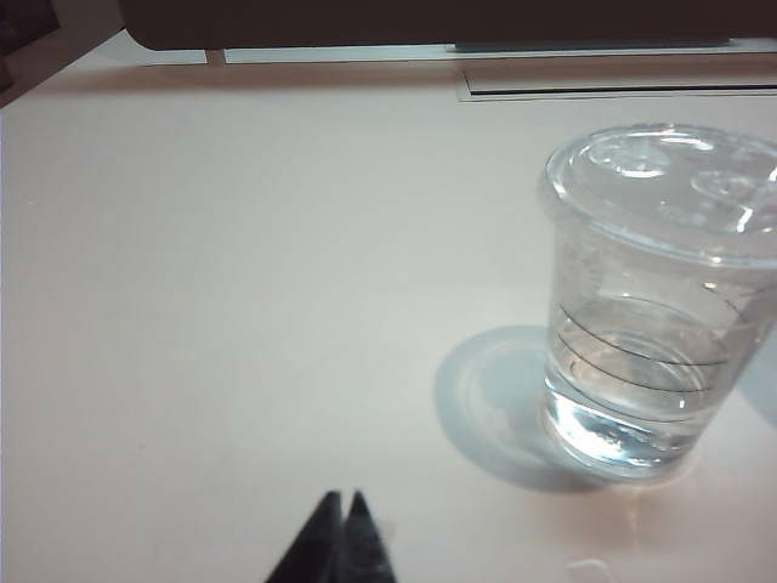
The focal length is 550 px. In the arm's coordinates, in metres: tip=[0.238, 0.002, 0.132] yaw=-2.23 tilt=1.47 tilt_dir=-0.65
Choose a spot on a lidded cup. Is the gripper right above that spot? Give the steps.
Lidded cup: pixel (657, 304)
Going straight down, the gripper lands: below the picture
Gap right in the picture: about 0.088 m
Gap up in the picture: about 0.083 m
Picture right, in the arm's axes = (cos(yaw), sin(yaw)) = (cos(-2.23), sin(-2.23)) = (-0.612, -0.790)
Picture up, in the arm's axes = (-sin(yaw), cos(yaw)) = (0.790, -0.612)
Move = gap right * picture right + gap up * picture up = 0.088 * (-0.612, -0.790) + 0.083 * (0.790, -0.612) = (0.012, -0.120) m
New position = tip + move = (0.238, 0.002) + (0.012, -0.120) = (0.250, -0.118) m
Distance to move = sqrt(0.012^2 + (-0.120)^2) = 0.121 m
Lined up (within 0.02 m)? 0.121 >= 0.02, so no
